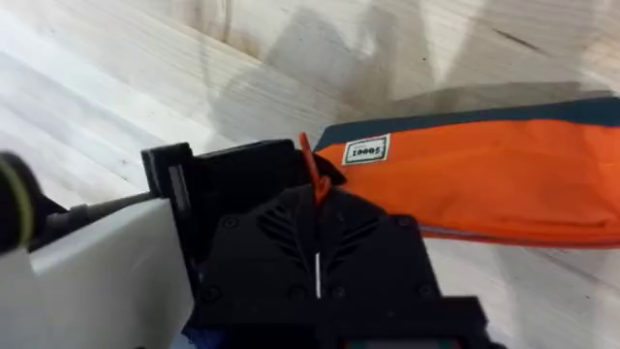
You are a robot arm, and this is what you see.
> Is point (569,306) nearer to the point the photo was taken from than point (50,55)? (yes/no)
yes
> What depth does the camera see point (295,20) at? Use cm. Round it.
28 cm
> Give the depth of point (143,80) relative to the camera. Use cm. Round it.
37 cm
